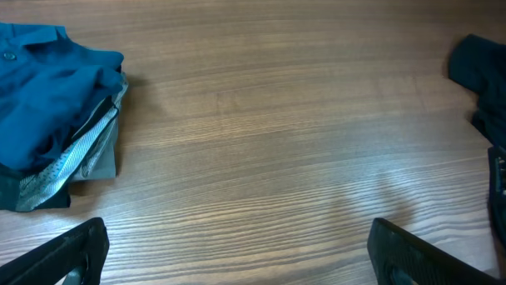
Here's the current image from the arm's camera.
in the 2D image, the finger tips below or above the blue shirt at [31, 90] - below
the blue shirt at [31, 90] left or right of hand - left
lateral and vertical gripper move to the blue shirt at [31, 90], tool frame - 11.2 inches to the left, then 1.3 inches down
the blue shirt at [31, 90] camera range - 14.4 inches
